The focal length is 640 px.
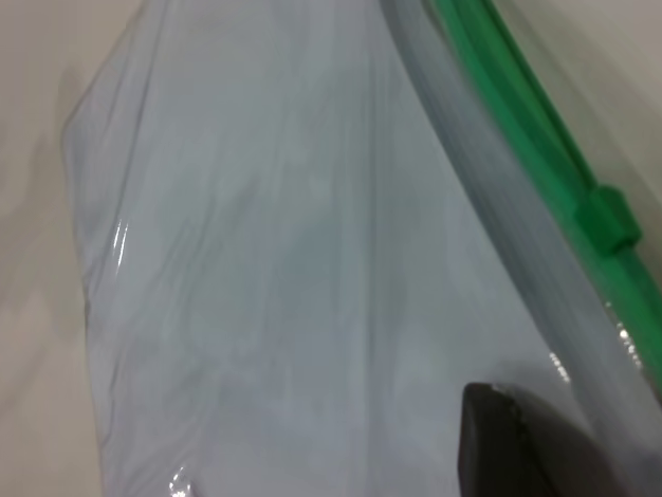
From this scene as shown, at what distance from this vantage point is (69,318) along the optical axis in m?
0.332

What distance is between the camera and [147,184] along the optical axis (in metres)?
0.297

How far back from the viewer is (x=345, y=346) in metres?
0.193

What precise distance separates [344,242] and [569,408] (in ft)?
0.281

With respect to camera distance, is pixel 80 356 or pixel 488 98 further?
pixel 80 356

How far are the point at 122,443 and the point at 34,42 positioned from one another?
300mm

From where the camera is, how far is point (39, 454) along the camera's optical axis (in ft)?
1.082

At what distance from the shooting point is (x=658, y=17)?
0.145 m

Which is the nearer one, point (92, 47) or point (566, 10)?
point (566, 10)

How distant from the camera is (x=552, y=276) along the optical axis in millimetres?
149

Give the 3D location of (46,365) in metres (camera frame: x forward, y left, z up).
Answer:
(0.342, 0.151, -0.062)

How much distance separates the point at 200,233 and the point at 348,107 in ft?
0.283

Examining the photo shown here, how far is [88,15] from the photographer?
0.381 meters

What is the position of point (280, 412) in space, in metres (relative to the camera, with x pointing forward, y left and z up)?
(0.209, 0.016, -0.054)

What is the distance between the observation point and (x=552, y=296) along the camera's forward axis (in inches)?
5.81

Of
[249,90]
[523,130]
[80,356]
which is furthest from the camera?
[80,356]

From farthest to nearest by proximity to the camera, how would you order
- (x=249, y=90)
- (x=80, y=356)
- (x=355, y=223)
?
(x=80, y=356)
(x=249, y=90)
(x=355, y=223)

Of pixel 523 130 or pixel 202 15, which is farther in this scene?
pixel 202 15

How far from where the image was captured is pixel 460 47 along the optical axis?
180mm

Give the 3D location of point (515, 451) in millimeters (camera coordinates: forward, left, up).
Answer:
(98, -28, -31)

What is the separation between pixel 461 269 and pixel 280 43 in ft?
0.398

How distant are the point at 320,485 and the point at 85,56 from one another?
29.3cm

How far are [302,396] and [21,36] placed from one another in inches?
15.29
